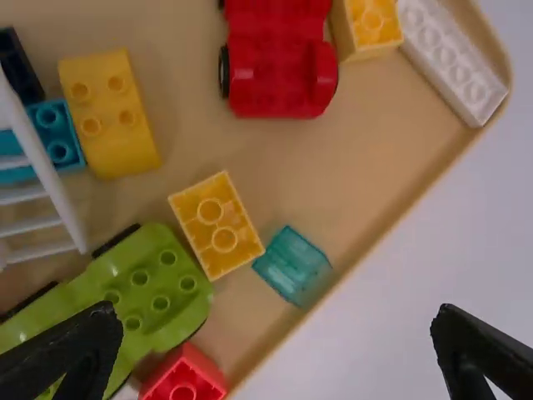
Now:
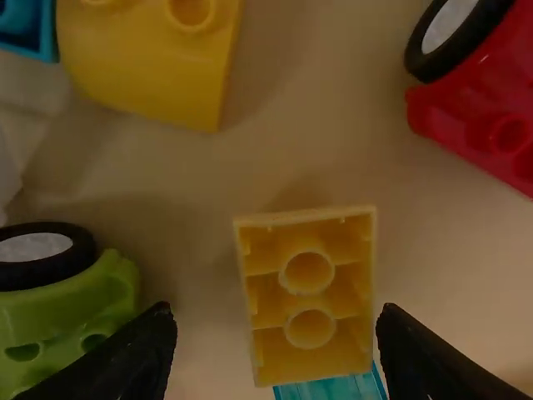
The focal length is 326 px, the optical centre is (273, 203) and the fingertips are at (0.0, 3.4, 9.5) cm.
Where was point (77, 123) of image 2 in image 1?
[101, 193]
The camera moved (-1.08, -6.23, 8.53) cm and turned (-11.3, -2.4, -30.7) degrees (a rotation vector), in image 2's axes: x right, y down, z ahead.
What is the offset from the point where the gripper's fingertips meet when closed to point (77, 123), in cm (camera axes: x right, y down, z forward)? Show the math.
Same point in image 1: (101, 193)
Lens distortion: small
Without the rotation = (101, 193) rotated by (11.3, 2.4, 30.7) degrees = (156, 44)
Shift in x = 156 − 77 = 79 px
Pixels from centre = 156 − 273 = -117 px
Depth = (focal length × move right − pixels from centre × move ahead) / shift = (326 × (-1.08) − (-117) × 8.53) / 79 = (-352.08 − (-998.01)) / 79 = 645.93 / 79 = 8.2 cm
Right of the camera = (x − centre x) × depth / focal length = (77 − 273) × 8.2 / 326 = -4.9 cm
Down from the camera = (y − centre y) × depth / focal length = (123 − 203) × 8.2 / 326 = -2.0 cm
From the fingertips = (right, down, depth) − fingertips = (-4.9, -2.0, 8.2) − (0.0, 3.4, 9.5) = (-4.9, -5.4, -1.3) cm
Between the fingers? no
